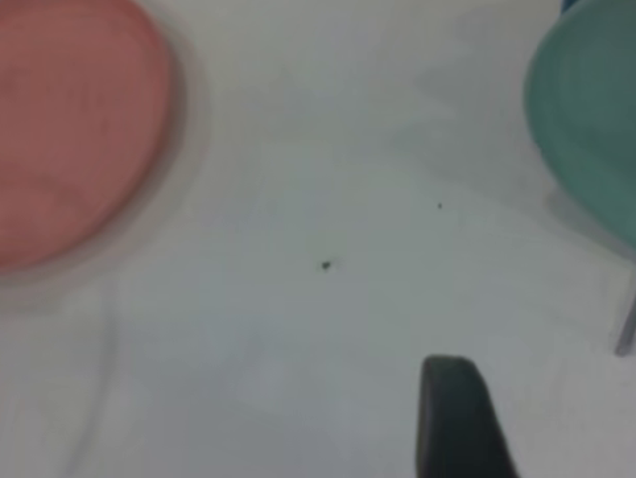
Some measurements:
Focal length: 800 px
**The surface at (31, 104) vs the surface at (205, 423): is the first one nearer the camera? (Y/N)**
N

